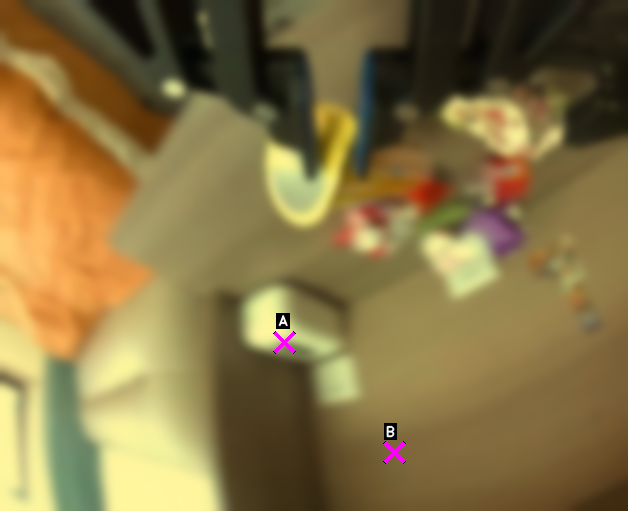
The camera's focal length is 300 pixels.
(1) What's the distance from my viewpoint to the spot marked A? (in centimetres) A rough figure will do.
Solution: Around 48 cm
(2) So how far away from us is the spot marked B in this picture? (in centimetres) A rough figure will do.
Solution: Around 40 cm
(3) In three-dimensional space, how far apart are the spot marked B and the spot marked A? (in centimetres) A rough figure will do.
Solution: Around 27 cm
